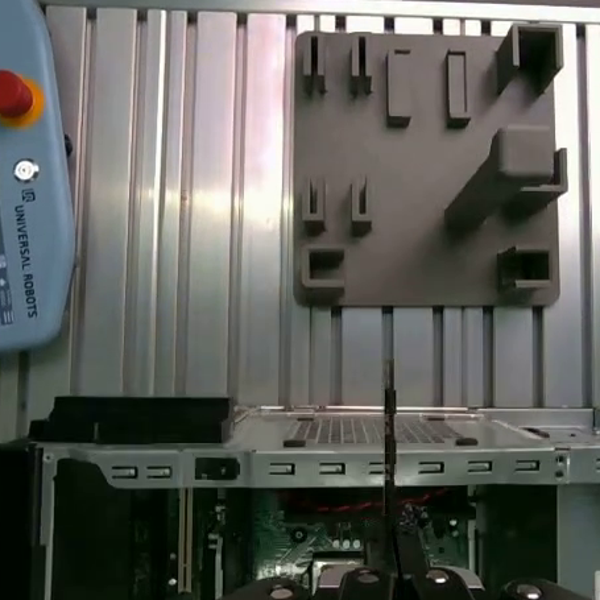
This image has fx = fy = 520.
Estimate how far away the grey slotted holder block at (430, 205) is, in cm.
41.8
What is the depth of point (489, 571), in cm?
36.6
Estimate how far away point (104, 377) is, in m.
0.40
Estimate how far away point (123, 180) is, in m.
0.40
